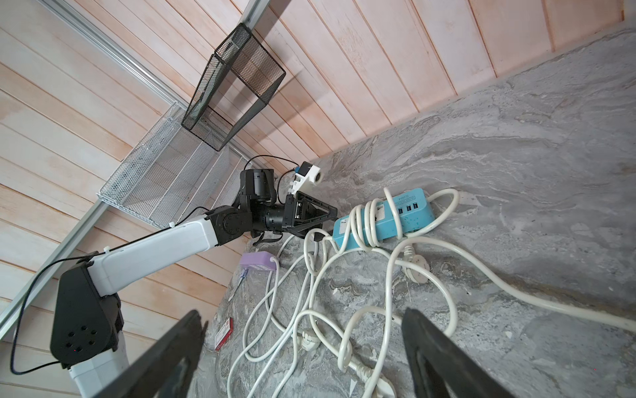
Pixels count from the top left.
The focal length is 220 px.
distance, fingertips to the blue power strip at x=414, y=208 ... 286 mm.
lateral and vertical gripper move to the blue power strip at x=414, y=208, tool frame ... 159 mm to the right and 73 mm down.
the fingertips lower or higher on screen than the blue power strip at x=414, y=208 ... Lower.
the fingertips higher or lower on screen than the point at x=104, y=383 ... Higher.
